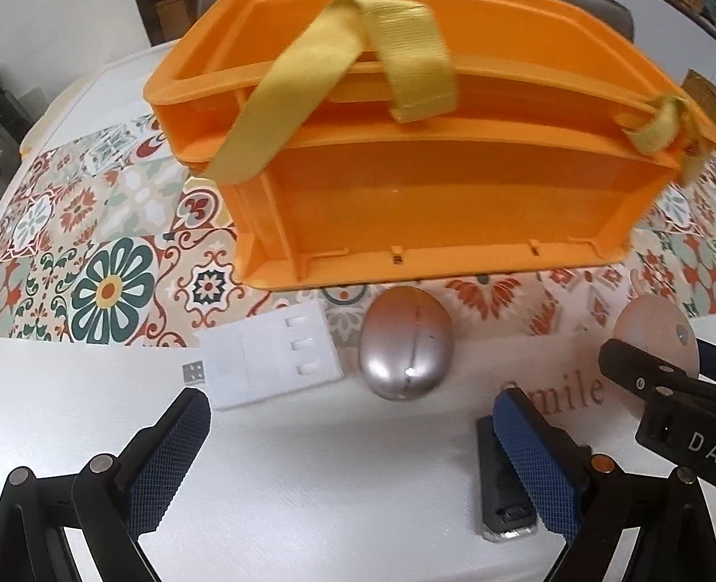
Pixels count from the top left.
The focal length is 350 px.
true distance the spot at column 460, row 458 to the spot at column 540, row 446 (mm):
108
closest to lens, the spot at column 540, row 446 or the spot at column 96, row 356:
spot at column 540, row 446
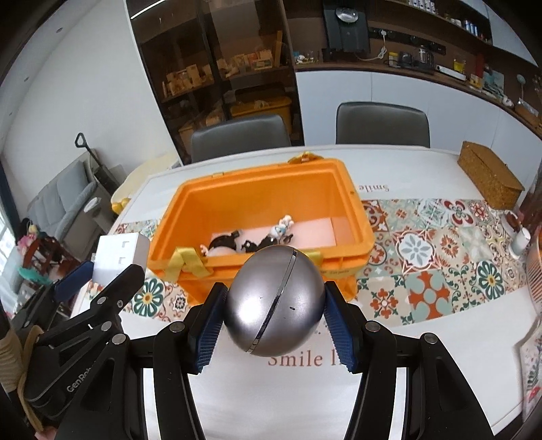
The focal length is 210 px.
true distance the spot at column 282, row 283 to the spot at column 433, row 304 (mm):
335
closest to lens, the spot at column 282, row 283 or the spot at column 307, row 394:
spot at column 282, row 283
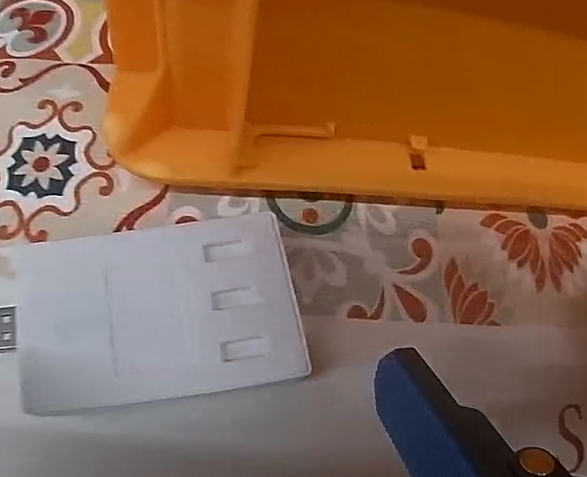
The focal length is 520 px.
true distance the spot at column 575, row 96 to the spot at column 10, row 385 (mm):
194
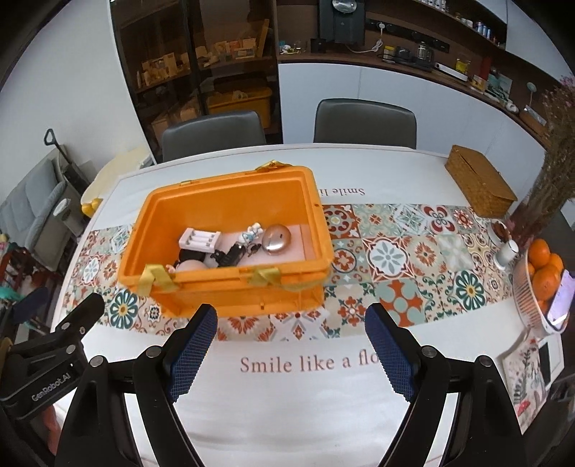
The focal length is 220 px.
true distance the spot at column 413, row 276 to the spot at column 387, row 180 (mm):
295
